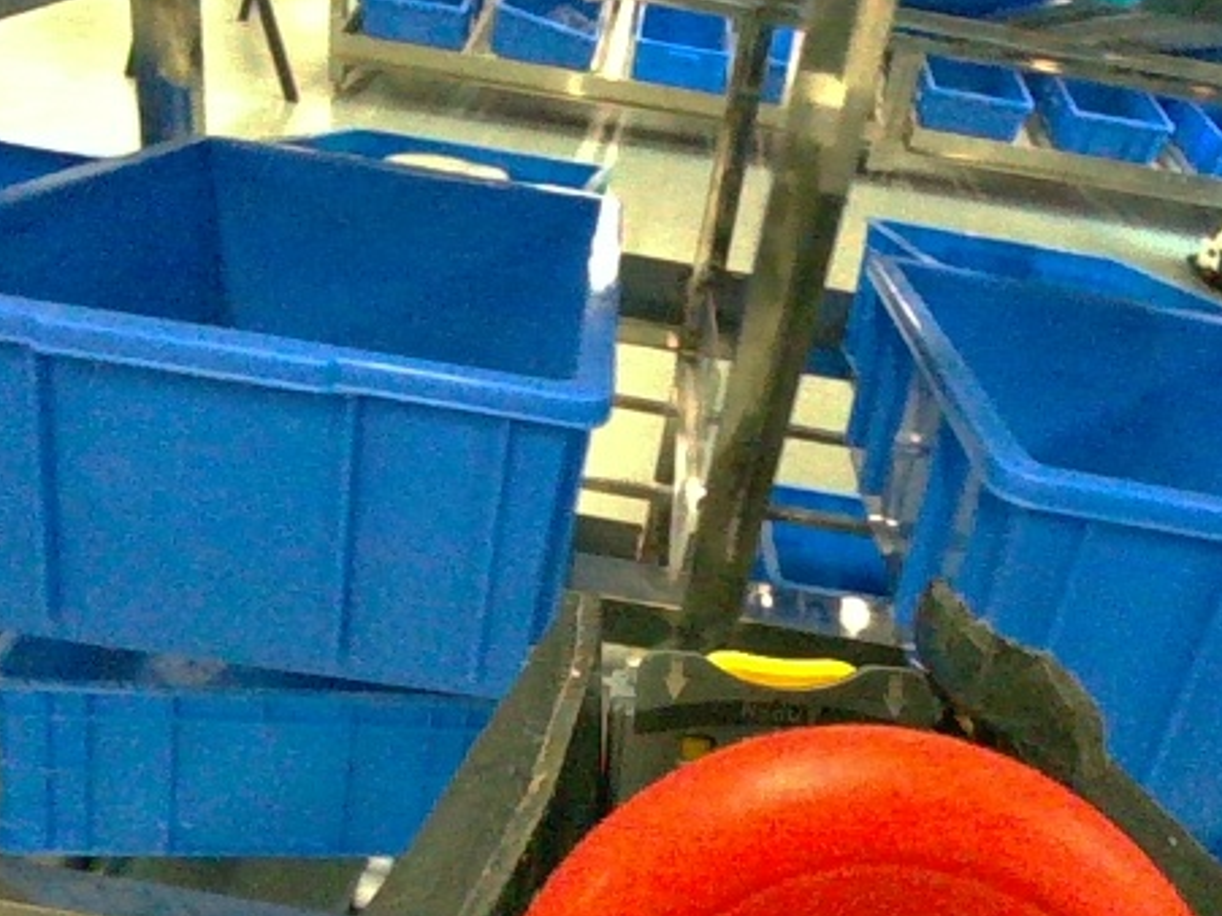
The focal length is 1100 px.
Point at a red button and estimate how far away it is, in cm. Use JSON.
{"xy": [862, 892], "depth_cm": 6.0}
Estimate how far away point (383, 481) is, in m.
0.482
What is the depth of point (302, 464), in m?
0.476
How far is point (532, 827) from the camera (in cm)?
6.6
